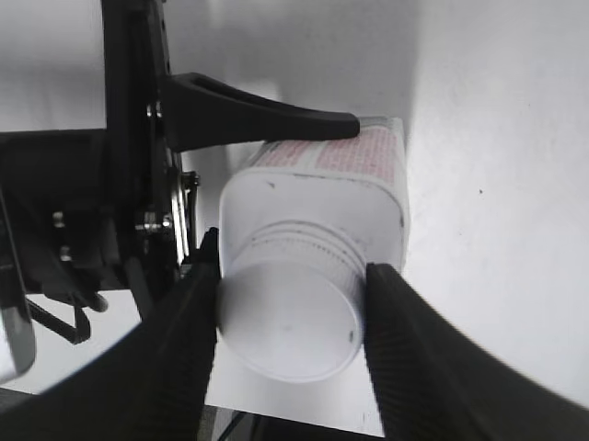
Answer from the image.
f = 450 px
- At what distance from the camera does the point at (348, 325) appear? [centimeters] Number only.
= 10.6
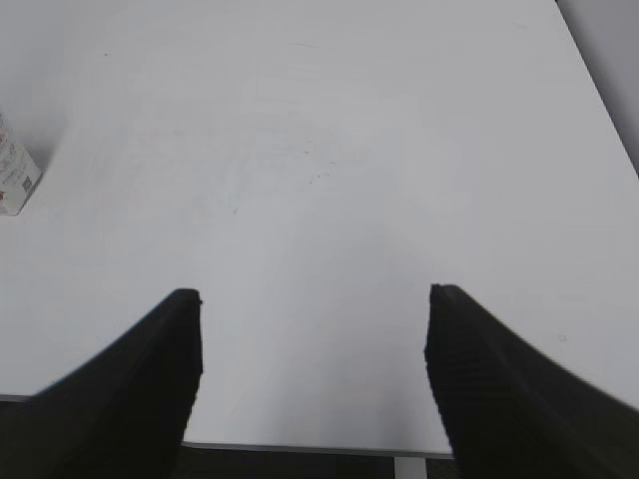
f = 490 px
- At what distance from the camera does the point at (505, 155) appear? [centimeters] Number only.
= 47.0
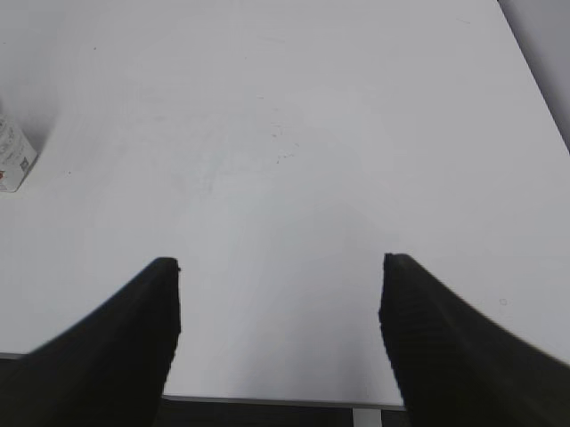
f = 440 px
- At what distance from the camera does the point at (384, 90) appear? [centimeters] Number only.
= 51.1
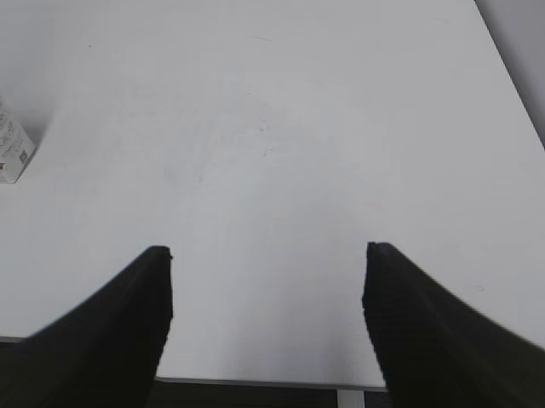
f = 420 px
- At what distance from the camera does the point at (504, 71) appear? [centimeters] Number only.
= 53.2
